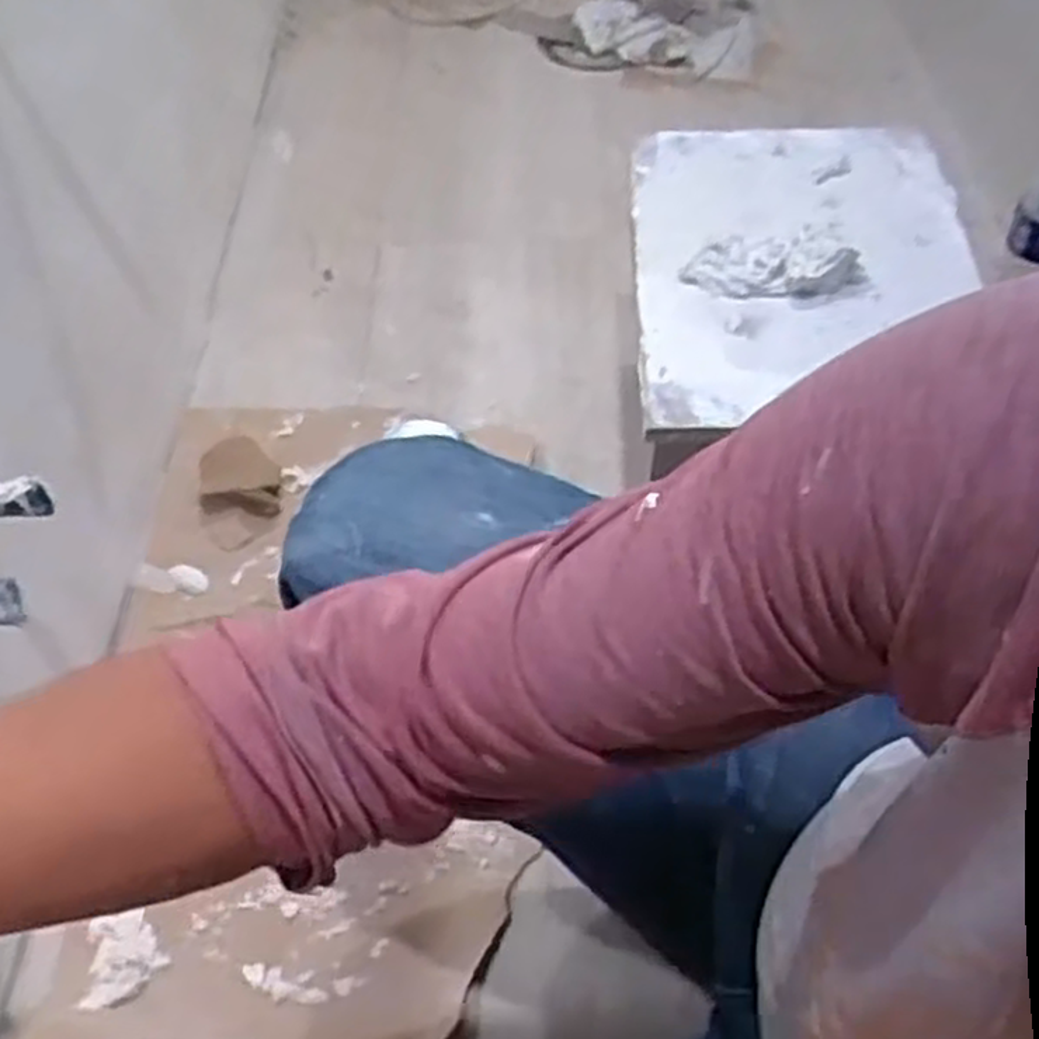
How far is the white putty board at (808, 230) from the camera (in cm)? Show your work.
Opposite edges: (634, 278), (981, 280)
Physical size ≈ 29.1 cm
Size in the image = √((981 - 634)² + (280 - 278)²) = 347 px
Focal length ≈ 1070 px
Distance from the camera = focal length · physical size / size in the image = 1070 · 29.1 / 347 = 89.7 cm
